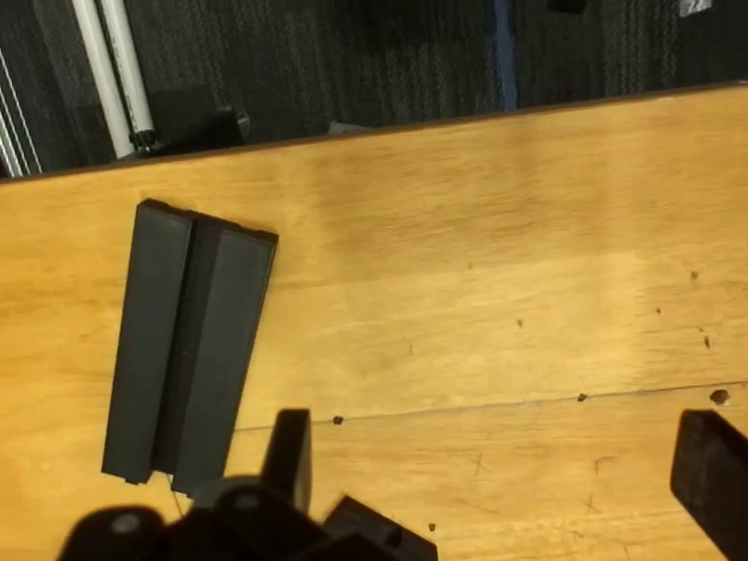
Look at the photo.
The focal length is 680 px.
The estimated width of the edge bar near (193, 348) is 64 mm.
